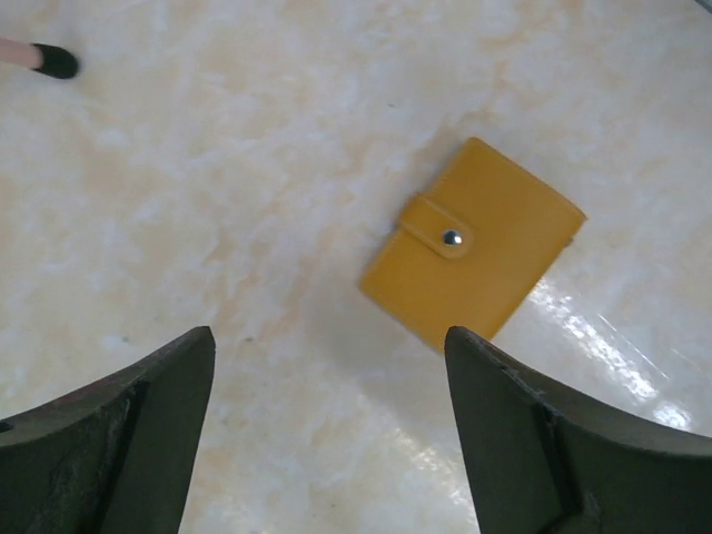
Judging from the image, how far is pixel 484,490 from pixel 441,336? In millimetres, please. 148 mm
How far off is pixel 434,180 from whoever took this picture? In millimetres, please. 281 mm
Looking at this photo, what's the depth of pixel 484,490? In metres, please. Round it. 0.11 m
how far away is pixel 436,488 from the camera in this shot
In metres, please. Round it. 0.27 m
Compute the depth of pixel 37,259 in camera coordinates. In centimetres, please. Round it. 32 cm
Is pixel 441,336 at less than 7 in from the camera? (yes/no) no
